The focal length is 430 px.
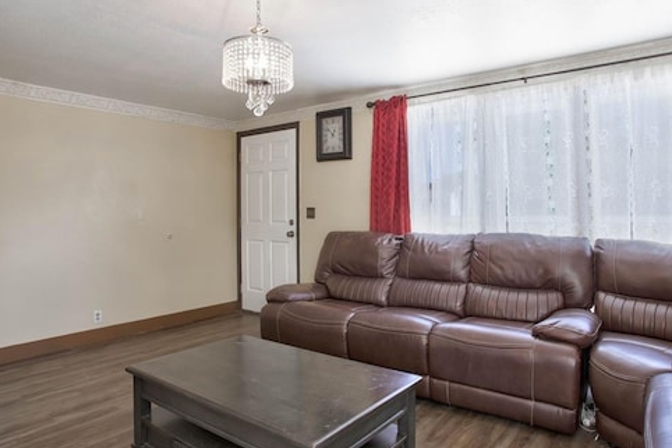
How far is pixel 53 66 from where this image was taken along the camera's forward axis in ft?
10.9

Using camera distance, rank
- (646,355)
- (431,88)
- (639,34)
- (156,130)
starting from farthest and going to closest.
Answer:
(156,130) > (431,88) > (639,34) > (646,355)

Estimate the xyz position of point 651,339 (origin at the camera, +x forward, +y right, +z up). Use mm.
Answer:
(2282, 1769, -648)

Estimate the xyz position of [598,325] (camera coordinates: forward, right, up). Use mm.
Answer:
(2366, 1515, -586)

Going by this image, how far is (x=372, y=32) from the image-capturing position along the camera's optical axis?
2643 millimetres

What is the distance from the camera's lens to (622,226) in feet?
9.17

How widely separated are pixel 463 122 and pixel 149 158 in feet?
10.4

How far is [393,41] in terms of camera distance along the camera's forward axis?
9.09ft

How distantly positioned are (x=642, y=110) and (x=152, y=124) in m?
4.36

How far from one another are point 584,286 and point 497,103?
1.53 metres

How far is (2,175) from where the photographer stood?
3.67m

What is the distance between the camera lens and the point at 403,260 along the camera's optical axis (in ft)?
11.6

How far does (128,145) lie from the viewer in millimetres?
4419

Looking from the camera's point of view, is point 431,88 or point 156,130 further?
point 156,130

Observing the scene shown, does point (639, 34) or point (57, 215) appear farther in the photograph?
point (57, 215)

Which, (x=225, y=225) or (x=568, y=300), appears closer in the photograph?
(x=568, y=300)

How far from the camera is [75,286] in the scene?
406 centimetres

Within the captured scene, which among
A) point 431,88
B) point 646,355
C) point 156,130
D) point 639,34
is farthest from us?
point 156,130

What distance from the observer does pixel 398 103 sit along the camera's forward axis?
3.83 meters

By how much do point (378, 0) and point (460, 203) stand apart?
1829mm

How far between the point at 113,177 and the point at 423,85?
3.09 metres

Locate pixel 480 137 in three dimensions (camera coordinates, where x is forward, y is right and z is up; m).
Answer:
(3.39, 1.17, 0.70)

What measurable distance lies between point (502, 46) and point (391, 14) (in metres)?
0.93
